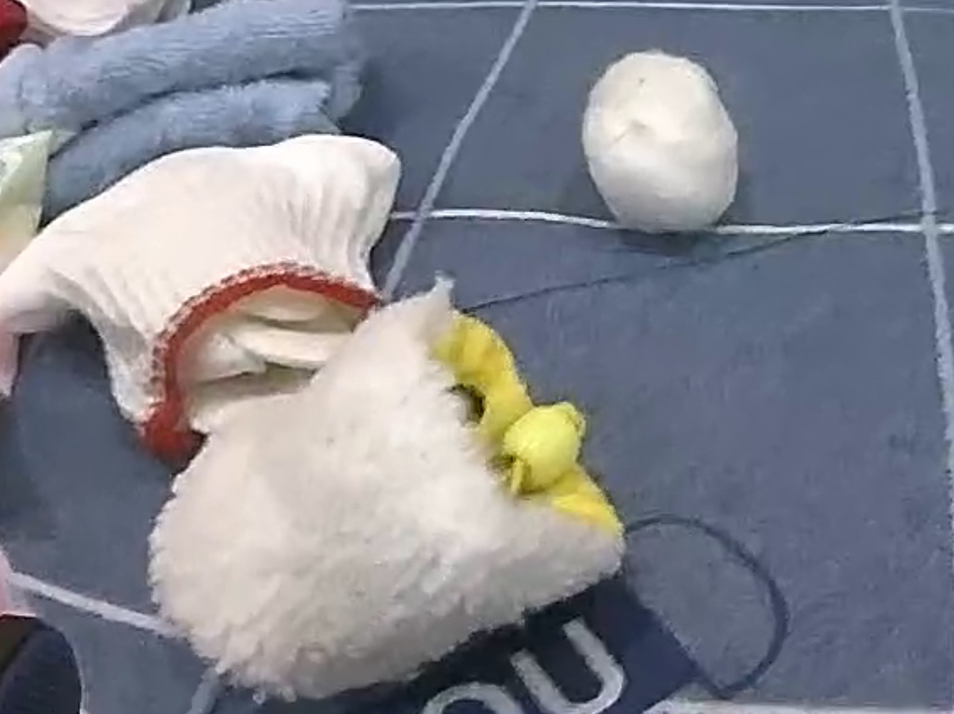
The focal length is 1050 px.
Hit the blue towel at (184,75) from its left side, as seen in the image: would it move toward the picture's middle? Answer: yes
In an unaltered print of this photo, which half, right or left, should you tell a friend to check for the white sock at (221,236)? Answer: left
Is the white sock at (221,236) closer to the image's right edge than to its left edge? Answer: no
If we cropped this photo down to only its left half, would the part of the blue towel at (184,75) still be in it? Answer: yes
